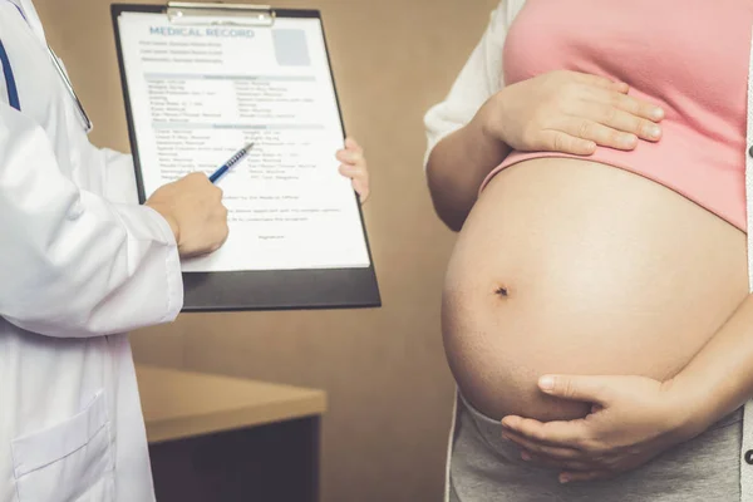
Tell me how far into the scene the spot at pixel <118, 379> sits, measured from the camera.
roughly 45.4 inches
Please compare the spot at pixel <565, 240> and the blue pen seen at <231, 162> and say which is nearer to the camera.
the spot at pixel <565, 240>
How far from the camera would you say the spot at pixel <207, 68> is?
roughly 51.6 inches
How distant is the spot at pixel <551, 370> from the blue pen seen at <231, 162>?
roughly 16.6 inches
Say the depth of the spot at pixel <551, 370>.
roughly 41.7 inches
